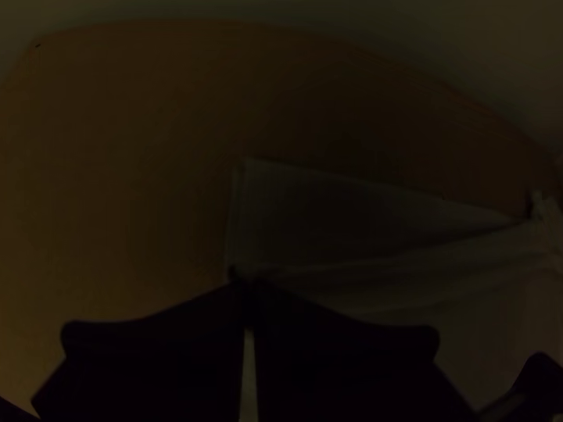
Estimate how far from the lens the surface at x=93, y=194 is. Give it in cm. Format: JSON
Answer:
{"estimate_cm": 14.2}
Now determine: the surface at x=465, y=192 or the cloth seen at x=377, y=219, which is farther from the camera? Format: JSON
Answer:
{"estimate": "surface at x=465, y=192"}
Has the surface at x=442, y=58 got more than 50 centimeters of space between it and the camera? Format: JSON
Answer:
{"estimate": false}
